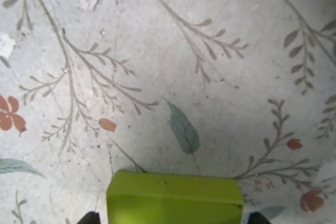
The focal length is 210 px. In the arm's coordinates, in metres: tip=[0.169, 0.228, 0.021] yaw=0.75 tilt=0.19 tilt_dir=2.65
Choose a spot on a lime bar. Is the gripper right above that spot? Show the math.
Lime bar: at (174, 203)
Where the gripper would land: (171, 223)
Offset right in the picture ~ 0.001 m
Offset up in the picture ~ 0.013 m
Picture right, in the arm's axes = (cos(yaw), sin(yaw)) = (cos(0.75), sin(0.75)) = (0.732, 0.682)
Picture up, in the arm's axes = (-sin(yaw), cos(yaw)) = (-0.682, 0.732)
Move = offset right * picture right + offset up * picture up = 0.001 * (0.732, 0.682) + 0.013 * (-0.682, 0.732) = (-0.008, 0.010) m
Target = tip + move = (0.169, 0.228) + (-0.008, 0.010) = (0.161, 0.238) m
Length of the move = sqrt((-0.008)**2 + 0.010**2) = 0.013 m
Lined up (within 0.02 m)? 0.013 < 0.02, so yes
